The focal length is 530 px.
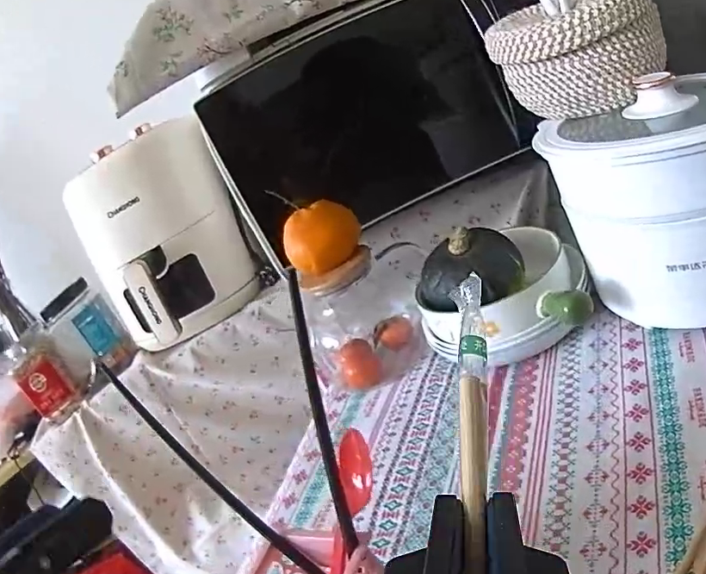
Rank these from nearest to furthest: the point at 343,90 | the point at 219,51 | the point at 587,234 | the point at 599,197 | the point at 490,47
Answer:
the point at 599,197 → the point at 587,234 → the point at 490,47 → the point at 219,51 → the point at 343,90

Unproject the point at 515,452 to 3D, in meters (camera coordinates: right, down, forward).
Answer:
(0.121, 0.124, 0.372)

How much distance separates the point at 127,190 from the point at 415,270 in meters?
0.394

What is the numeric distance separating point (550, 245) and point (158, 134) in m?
0.513

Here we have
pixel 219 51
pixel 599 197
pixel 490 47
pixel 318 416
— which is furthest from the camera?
pixel 219 51

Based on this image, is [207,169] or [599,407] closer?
[599,407]

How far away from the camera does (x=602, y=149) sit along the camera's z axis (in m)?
0.334

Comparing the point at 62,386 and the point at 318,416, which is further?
the point at 62,386

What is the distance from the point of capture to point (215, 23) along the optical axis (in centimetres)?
52.1

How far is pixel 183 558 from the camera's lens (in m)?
0.711

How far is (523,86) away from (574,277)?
0.599 feet

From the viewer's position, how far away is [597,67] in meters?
0.381

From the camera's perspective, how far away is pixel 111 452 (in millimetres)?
735

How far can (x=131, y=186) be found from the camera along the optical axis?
0.654 metres

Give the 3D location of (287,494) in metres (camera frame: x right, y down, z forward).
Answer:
(-0.066, 0.188, 0.466)

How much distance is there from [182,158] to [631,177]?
1.840ft

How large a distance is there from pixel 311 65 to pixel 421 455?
0.435 metres

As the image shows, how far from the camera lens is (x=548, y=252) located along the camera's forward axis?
18.49 inches

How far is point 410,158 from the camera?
628 millimetres

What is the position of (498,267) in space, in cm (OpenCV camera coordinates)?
(12.7, -1.8, 45.6)

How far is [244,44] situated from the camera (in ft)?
1.741

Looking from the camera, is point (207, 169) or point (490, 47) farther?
point (207, 169)

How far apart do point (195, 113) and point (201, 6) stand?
0.409ft
